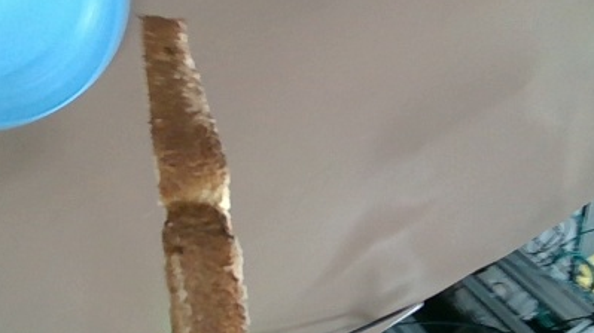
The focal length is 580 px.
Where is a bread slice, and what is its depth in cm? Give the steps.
Pixel: (203, 254)
Edges: (165, 223), (229, 216)
Apparent size = sqrt((229 - 165)^2 + (223 - 216)^2) = 64 px
Physical size ≈ 1.5 cm
Distance from the camera = focal length * physical size / apparent size = 580 * 1.5 / 64 = 13.6 cm
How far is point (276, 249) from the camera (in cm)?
68.7
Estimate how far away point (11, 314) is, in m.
0.56
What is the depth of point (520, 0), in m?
0.64
